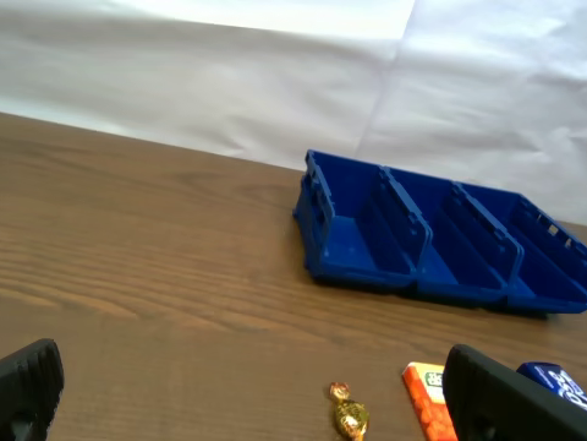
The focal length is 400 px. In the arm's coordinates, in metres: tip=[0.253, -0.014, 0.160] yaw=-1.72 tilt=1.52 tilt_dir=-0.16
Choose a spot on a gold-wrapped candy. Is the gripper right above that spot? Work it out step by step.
Gold-wrapped candy: pixel (352, 417)
Going straight down, the gripper lands: below the picture
Gap right in the picture ≈ 0.103 m
Gap up in the picture ≈ 0.104 m
Picture right, in the arm's axes = (cos(yaw), sin(yaw)) = (cos(-1.72), sin(-1.72)) = (-0.149, -0.989)
Picture up, in the arm's axes = (-sin(yaw), cos(yaw)) = (0.989, -0.149)
Move = gap right * picture right + gap up * picture up = 0.103 * (-0.149, -0.989) + 0.104 * (0.989, -0.149) = (0.088, -0.117) m
New position = tip + move = (0.253, -0.014) + (0.088, -0.117) = (0.341, -0.131) m
Length of the move = sqrt(0.088^2 + (-0.117)^2) = 0.146 m
Lined up (within 0.02 m)? 0.146 >= 0.02, so no
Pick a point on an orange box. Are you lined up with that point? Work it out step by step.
Orange box: pixel (422, 375)
Going straight down, the gripper lands: below the picture
Gap right in the picture ≈ 0.164 m
Gap up in the picture ≈ 0.147 m
Picture right, in the arm's axes = (cos(yaw), sin(yaw)) = (cos(-1.72), sin(-1.72)) = (-0.149, -0.989)
Picture up, in the arm's axes = (-sin(yaw), cos(yaw)) = (0.989, -0.149)
Move = gap right * picture right + gap up * picture up = 0.164 * (-0.149, -0.989) + 0.147 * (0.989, -0.149) = (0.121, -0.184) m
New position = tip + move = (0.253, -0.014) + (0.121, -0.184) = (0.374, -0.198) m
Length of the move = sqrt(0.121^2 + (-0.184)^2) = 0.220 m
Lined up (within 0.02 m)? 0.220 >= 0.02, so no
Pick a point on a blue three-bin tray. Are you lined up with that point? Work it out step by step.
Blue three-bin tray: pixel (450, 239)
Going straight down, the gripper lands: below the picture
Gap right in the picture ≈ 0.255 m
Gap up in the picture ≈ 0.345 m
Picture right, in the arm's axes = (cos(yaw), sin(yaw)) = (cos(-1.72), sin(-1.72)) = (-0.149, -0.989)
Picture up, in the arm's axes = (-sin(yaw), cos(yaw)) = (0.989, -0.149)
Move = gap right * picture right + gap up * picture up = 0.255 * (-0.149, -0.989) + 0.345 * (0.989, -0.149) = (0.303, -0.304) m
New position = tip + move = (0.253, -0.014) + (0.303, -0.304) = (0.556, -0.318) m
Length of the move = sqrt(0.303^2 + (-0.304)^2) = 0.429 m
Lined up (within 0.02 m)? 0.429 >= 0.02, so no
